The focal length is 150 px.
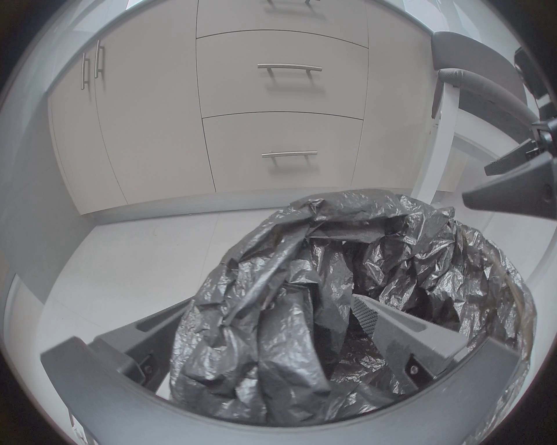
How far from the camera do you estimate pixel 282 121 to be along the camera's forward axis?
1.142 feet

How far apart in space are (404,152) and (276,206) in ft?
1.764

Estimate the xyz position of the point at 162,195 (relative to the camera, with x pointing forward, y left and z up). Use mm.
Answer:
(429, 395, 91)

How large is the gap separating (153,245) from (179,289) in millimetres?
232

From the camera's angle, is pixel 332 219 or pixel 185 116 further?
pixel 185 116

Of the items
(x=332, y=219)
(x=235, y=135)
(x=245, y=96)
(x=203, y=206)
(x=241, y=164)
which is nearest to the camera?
(x=332, y=219)

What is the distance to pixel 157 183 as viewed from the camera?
40.0 cm

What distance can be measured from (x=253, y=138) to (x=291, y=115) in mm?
119

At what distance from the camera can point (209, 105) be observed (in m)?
0.299

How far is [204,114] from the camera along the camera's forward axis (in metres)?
0.311

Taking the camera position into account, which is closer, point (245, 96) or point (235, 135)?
point (245, 96)

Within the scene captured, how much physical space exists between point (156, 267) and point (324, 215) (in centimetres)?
47.8

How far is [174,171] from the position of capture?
38.8 centimetres

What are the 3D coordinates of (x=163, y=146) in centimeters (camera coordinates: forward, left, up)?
(33.7, 33.0, 21.9)

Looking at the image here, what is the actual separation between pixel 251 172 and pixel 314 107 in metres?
0.256

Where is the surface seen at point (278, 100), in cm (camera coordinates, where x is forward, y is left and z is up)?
(31.3, 0.0, 30.9)

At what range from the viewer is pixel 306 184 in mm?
472

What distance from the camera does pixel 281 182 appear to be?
46.1 centimetres

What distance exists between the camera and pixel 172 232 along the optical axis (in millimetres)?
470

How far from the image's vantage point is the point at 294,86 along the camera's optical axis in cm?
29.3

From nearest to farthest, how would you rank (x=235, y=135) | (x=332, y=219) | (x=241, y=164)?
(x=332, y=219) < (x=235, y=135) < (x=241, y=164)

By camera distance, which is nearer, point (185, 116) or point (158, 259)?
point (185, 116)

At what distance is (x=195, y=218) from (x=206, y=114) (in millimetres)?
371
